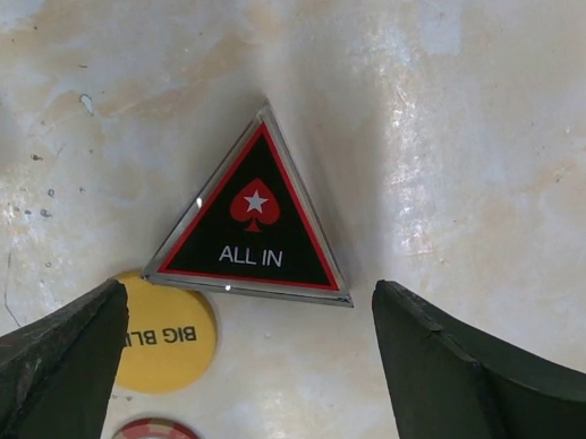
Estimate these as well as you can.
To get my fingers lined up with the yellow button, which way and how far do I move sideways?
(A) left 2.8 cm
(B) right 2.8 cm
A
